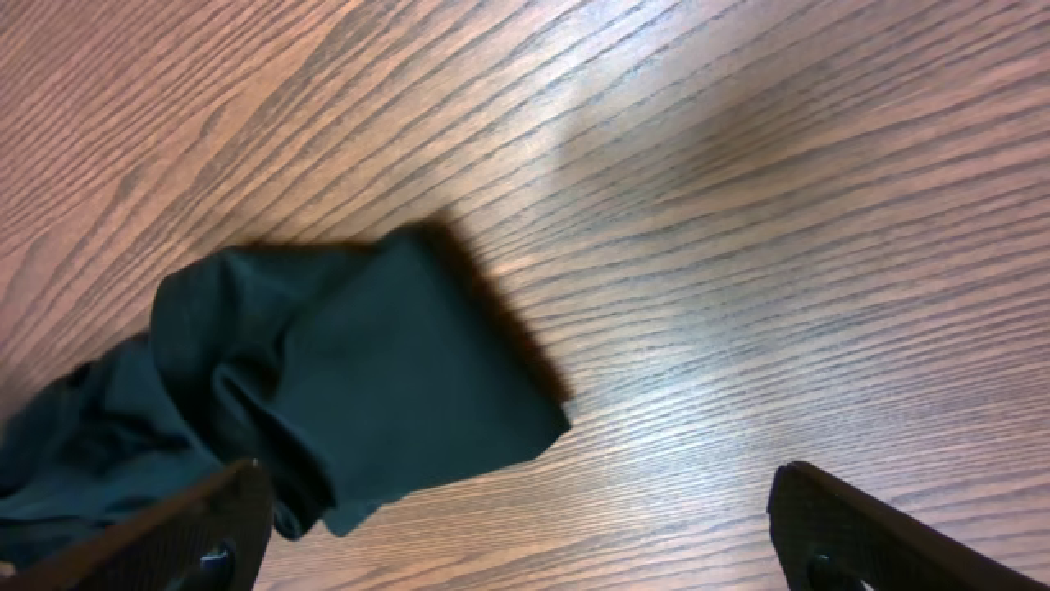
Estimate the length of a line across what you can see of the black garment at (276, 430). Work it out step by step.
True size ≈ 15.2 cm
Opposite edges: (256, 248), (289, 537)
Apparent size = sqrt((289 - 256)^2 + (537 - 248)^2) = 291 px
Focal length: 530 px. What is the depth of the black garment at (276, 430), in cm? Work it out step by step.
Distance from the camera = focal length * true size / apparent size = 530 * 15.2 / 291 = 27.7 cm
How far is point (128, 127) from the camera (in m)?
0.266
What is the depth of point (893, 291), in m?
0.203
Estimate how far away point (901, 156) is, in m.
0.184
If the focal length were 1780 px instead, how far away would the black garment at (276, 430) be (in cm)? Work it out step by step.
Distance from the camera = focal length * true size / apparent size = 1780 * 15.2 / 291 = 93.0 cm
